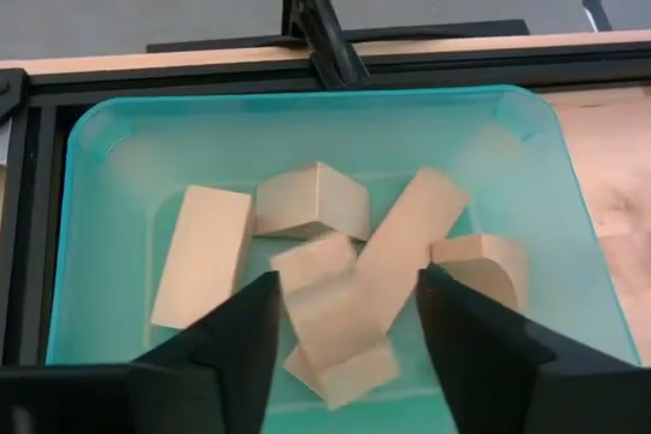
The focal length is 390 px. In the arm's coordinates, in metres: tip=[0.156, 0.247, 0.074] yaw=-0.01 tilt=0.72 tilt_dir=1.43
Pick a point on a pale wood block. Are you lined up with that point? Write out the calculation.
Pale wood block: pixel (213, 229)
Spot straight below the gripper: (317, 320)
Offset right in the picture ≈ -0.047 m
Offset up in the picture ≈ 0.036 m
Picture right, in the arm's axes = (cos(yaw), sin(yaw)) = (cos(-0.01), sin(-0.01)) = (1.000, -0.010)
Picture up, in the arm's axes = (-sin(yaw), cos(yaw)) = (0.010, 1.000)
Move = offset right × picture right + offset up × picture up = -0.047 × (1.000, -0.010) + 0.036 × (0.010, 1.000) = (-0.047, 0.036) m
Goal = tip + move = (0.156, 0.247) + (-0.047, 0.036) = (0.109, 0.283) m
Length of the move = √((-0.047)² + 0.036²) = 0.059 m
Lined up (within 0.02 m)? 0.059 ≥ 0.02, so no
